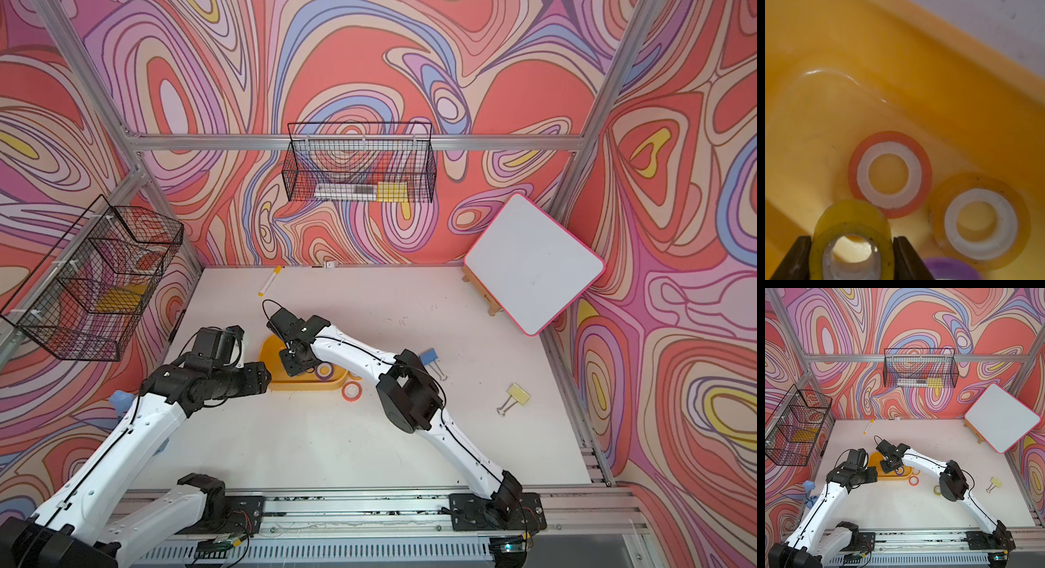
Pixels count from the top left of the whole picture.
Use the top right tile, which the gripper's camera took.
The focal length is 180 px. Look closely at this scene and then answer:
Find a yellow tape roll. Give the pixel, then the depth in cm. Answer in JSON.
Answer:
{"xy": [851, 215], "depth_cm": 7.9}

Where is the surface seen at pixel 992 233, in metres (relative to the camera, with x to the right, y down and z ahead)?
(0.053, 0.055, 0.131)

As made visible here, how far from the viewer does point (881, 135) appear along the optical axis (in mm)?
117

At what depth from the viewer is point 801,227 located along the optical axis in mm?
118

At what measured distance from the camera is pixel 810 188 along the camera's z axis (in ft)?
0.385

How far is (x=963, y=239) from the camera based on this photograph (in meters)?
0.126

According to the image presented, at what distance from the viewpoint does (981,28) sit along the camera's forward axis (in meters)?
0.129

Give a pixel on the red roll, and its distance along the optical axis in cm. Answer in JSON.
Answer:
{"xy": [889, 149], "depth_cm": 11.8}

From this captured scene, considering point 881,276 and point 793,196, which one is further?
point 793,196

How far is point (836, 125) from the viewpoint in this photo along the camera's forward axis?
0.385 feet

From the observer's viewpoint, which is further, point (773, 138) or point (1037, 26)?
point (1037, 26)

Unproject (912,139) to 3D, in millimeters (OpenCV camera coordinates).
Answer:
(4, 0, 122)

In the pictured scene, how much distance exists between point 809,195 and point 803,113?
5.6cm

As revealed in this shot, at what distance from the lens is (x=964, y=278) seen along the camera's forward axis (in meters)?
0.117

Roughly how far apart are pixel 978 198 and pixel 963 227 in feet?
0.065

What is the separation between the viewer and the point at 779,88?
11.1 centimetres

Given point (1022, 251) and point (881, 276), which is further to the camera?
point (1022, 251)

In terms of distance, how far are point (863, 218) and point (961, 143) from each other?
75 mm

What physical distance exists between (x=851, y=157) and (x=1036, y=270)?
5.29 inches
